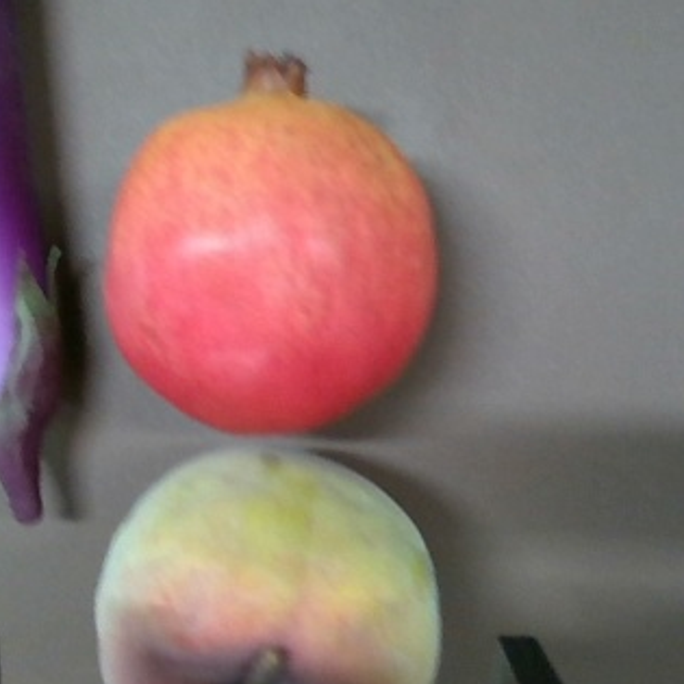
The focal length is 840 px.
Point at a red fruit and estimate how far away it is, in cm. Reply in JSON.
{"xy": [272, 261], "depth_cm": 17.0}
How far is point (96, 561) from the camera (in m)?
0.256
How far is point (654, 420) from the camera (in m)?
0.221
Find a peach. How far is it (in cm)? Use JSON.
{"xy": [268, 598], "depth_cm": 17.3}
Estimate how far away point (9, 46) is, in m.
0.239
